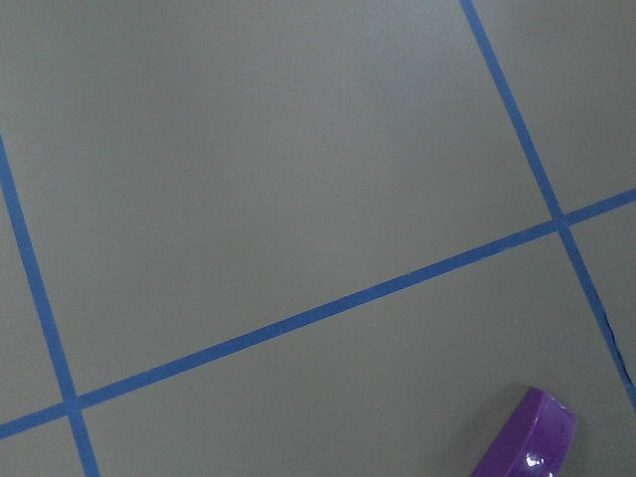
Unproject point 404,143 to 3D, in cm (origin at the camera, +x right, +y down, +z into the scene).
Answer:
(7.0, -8.0, 37.7)

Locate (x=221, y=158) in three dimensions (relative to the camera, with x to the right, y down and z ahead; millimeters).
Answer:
(-77, -66, 367)

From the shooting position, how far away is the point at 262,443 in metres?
0.34

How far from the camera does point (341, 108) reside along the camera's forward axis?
0.38 meters

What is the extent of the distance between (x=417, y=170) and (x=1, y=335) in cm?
34.0

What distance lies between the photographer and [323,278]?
0.36m

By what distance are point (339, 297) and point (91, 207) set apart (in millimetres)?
203

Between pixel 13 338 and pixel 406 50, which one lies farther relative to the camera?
pixel 406 50

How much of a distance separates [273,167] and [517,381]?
252 mm

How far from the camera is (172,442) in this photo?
0.34 m

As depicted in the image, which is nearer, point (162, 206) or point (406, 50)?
point (162, 206)

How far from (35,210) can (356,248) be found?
24.8 centimetres

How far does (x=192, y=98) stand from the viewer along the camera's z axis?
14.64 inches

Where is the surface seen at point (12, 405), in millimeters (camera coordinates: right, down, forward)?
(-222, 119, 333)

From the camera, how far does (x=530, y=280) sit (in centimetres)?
36.7

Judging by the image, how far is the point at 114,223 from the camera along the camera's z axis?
355mm

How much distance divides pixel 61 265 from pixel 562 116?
16.55 inches

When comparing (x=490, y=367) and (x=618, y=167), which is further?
(x=618, y=167)

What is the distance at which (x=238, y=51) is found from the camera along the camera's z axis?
38.0 centimetres

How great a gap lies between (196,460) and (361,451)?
12.1cm

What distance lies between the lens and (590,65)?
1.301 feet
